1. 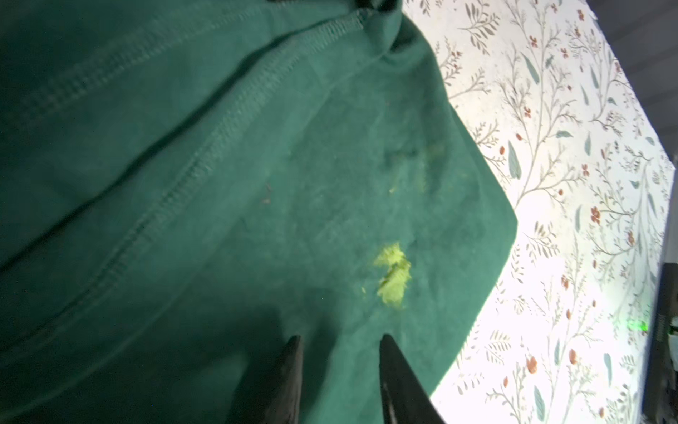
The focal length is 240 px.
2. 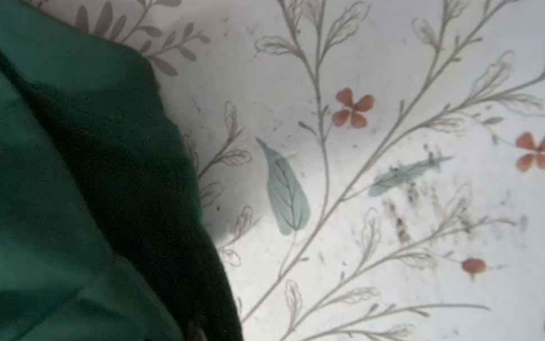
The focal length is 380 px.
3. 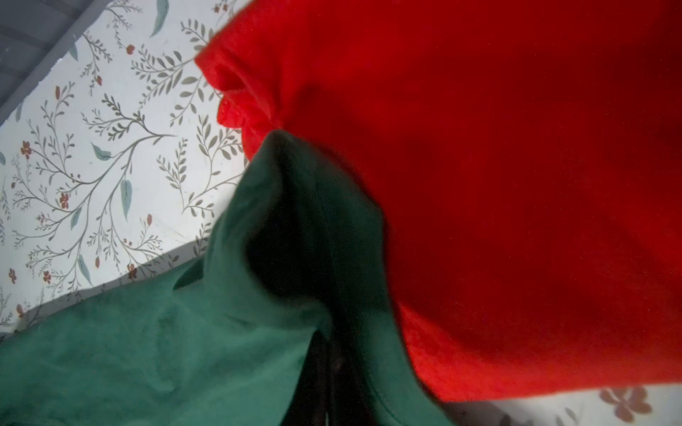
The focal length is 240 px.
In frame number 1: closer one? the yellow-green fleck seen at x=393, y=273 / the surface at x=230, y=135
The closer one is the surface at x=230, y=135.
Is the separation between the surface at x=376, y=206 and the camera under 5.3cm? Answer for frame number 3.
No.
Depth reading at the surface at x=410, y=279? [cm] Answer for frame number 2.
About 15.9cm from the camera.
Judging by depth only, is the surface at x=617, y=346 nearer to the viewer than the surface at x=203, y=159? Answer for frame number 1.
No.
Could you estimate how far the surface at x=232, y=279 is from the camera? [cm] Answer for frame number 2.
Its depth is about 14.9cm.
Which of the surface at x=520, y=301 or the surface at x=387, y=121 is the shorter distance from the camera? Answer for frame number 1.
Closer: the surface at x=387, y=121
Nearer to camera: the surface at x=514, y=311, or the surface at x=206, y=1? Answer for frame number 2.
The surface at x=206, y=1 is in front.
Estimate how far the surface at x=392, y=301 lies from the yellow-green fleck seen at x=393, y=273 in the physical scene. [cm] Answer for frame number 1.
Close to 1.3cm.
